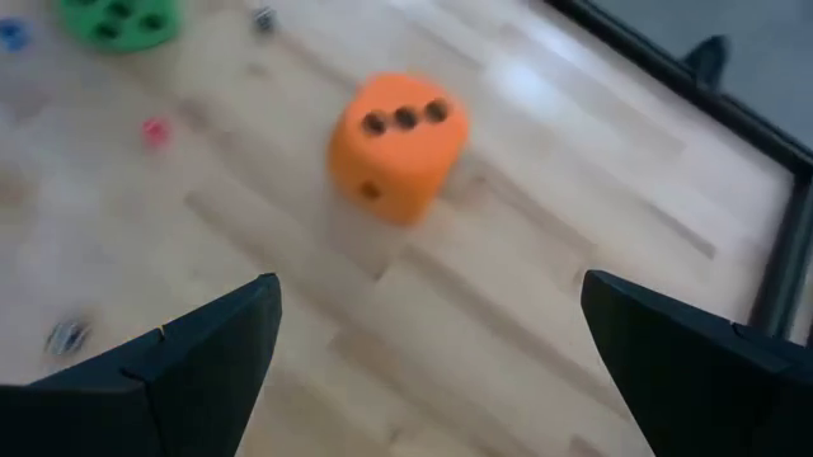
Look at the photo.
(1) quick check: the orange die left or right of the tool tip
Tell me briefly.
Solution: Easy: left.
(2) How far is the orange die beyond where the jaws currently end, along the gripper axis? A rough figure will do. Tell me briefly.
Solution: Estimated 0.18 m.
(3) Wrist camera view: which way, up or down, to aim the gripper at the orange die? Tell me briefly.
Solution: It has to go up to point at the orange die.
